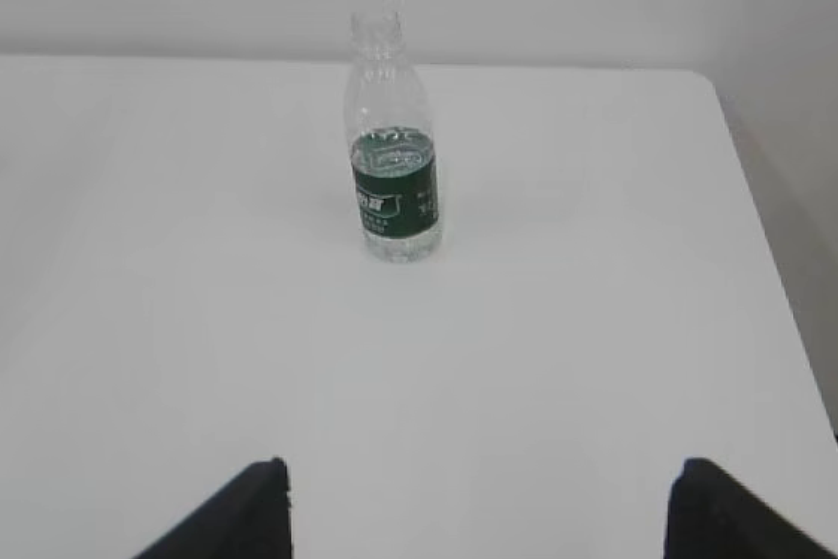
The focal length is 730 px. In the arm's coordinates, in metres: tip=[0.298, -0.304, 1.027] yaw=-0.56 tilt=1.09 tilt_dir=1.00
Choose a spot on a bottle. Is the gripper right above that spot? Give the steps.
Bottle: pixel (393, 163)
Spot straight below the gripper: below the image
Offset right in the image ≈ -0.039 m
Offset up in the image ≈ 0.328 m
Image right, in the arm's axes = (cos(yaw), sin(yaw)) = (cos(-0.56), sin(-0.56)) = (0.847, -0.531)
Image up, in the arm's axes = (-sin(yaw), cos(yaw)) = (0.531, 0.847)
Move = offset right * image right + offset up * image up = -0.039 * (0.847, -0.531) + 0.328 * (0.531, 0.847) = (0.141, 0.299) m
New position = tip + move = (0.298, -0.304) + (0.141, 0.299) = (0.439, -0.005) m
Distance to move = sqrt(0.141^2 + 0.299^2) = 0.331 m
Lined up (within 0.02 m)? 0.331 >= 0.02, so no
